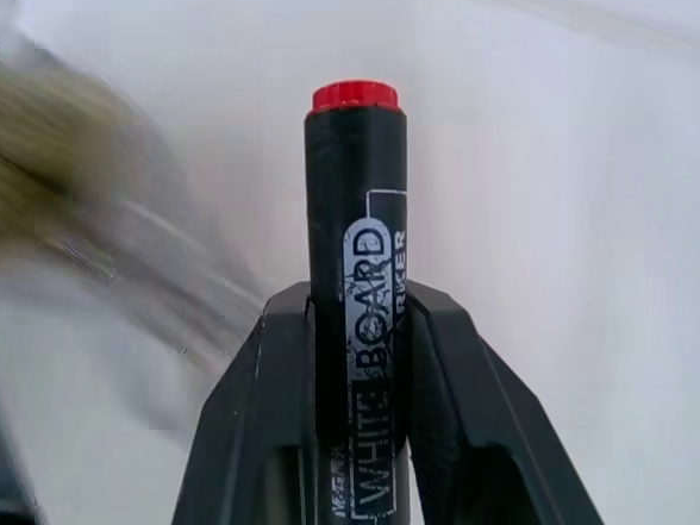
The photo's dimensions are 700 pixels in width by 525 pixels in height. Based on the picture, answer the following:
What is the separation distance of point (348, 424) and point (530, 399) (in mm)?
30

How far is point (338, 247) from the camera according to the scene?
3.10 inches

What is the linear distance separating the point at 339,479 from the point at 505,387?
0.116ft

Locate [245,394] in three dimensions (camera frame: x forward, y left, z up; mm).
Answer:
(62, 14, -18)

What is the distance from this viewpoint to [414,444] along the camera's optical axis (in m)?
0.081

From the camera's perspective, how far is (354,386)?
0.079 meters

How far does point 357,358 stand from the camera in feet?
0.259

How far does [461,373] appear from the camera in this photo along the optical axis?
0.065 metres

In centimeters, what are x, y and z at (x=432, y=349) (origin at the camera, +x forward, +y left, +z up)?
(7.1, -1.2, -1.3)

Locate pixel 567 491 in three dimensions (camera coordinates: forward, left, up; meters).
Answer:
(0.057, -0.026, -0.028)

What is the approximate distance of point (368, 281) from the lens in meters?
0.079

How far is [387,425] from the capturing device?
81mm

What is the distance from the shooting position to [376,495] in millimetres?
83

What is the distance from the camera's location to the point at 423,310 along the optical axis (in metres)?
0.080

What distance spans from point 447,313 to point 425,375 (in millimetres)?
12
